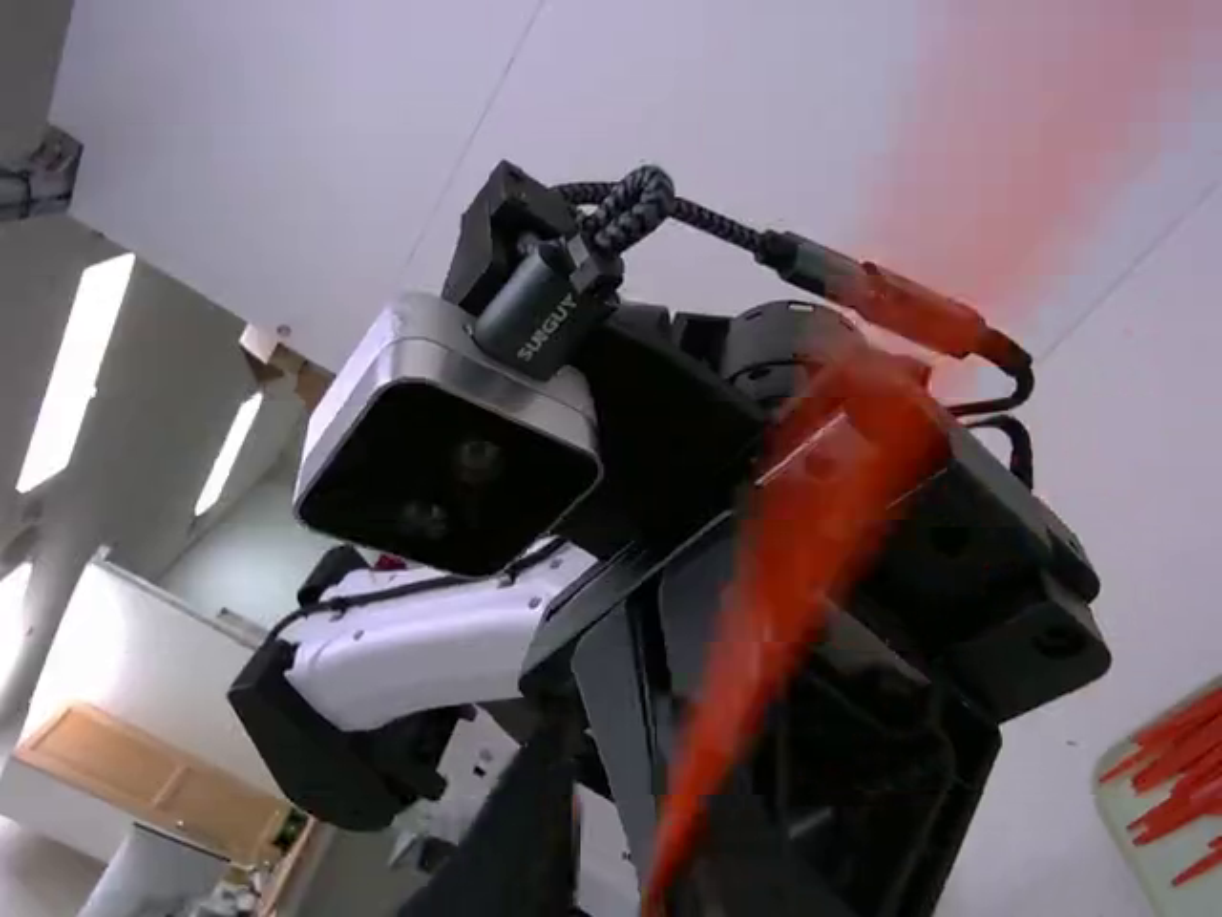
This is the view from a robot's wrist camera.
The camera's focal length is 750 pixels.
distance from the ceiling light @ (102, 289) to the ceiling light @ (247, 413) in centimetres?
141.9cm or so.
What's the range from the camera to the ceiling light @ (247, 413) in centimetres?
I'd estimate 419.6cm.
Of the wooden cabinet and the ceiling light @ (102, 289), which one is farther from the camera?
It would be the wooden cabinet.
